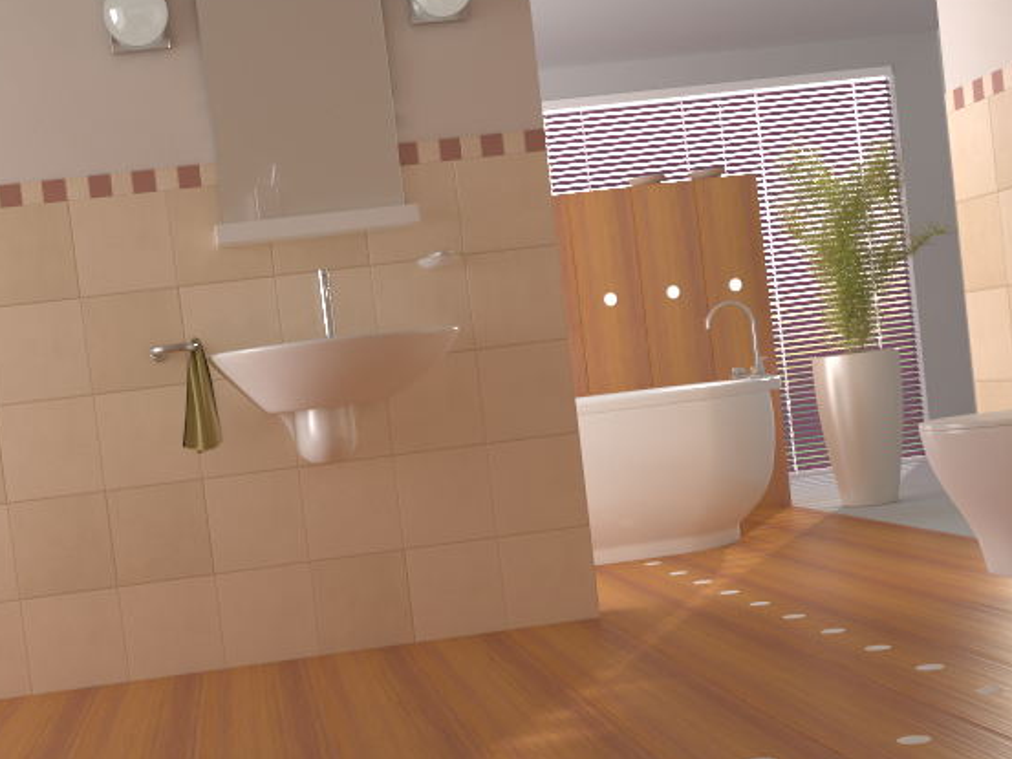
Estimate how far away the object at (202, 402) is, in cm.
431.9
